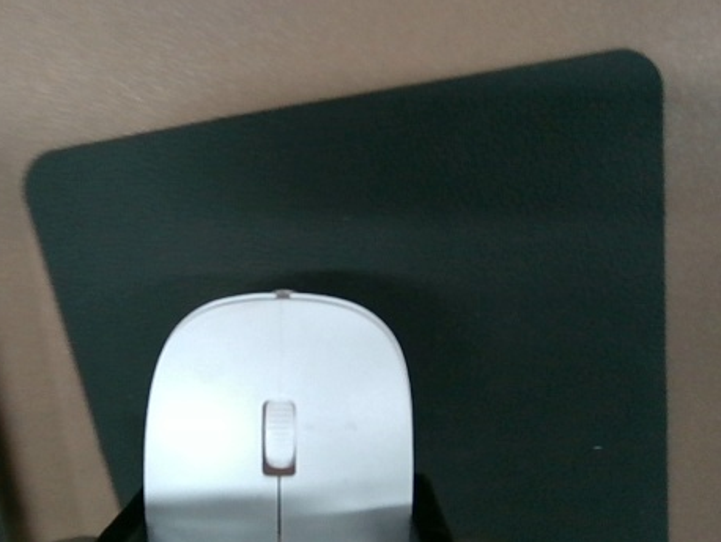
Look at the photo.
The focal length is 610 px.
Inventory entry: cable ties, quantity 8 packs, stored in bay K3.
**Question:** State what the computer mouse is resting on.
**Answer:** The computer mouse is resting on a dark mouse pad.

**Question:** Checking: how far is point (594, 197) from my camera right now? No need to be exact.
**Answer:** 6 inches from the camera.

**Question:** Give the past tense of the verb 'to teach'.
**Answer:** The past tense of 'to teach' is 'taught'.

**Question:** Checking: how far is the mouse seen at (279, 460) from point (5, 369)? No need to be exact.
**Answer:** Around 4 inches.

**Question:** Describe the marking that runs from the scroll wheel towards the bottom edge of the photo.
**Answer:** A thin, dark, straight line

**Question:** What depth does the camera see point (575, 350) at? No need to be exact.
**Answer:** Point (575, 350) sits about 7 inches away.

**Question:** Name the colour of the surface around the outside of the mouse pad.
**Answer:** The surface around the mouse pad is brown.

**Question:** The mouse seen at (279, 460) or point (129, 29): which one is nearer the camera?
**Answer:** The mouse seen at (279, 460) is in front.

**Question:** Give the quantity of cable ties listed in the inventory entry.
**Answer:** 8 packs

